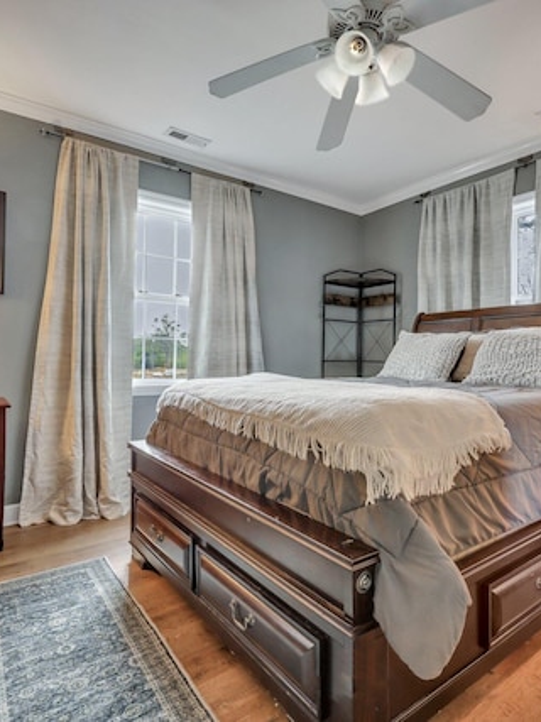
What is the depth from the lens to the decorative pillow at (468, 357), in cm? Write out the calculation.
Edges: (479, 332), (456, 382)
Actual size across the line of sight ≈ 36.2 cm
Size in pixels = √((479 - 456)² + (382 - 332)²) = 55 px
Focal length ≈ 450 px
Distance = focal length · actual size / size in pixels = 450 · 36.2 / 55 = 296.2 cm
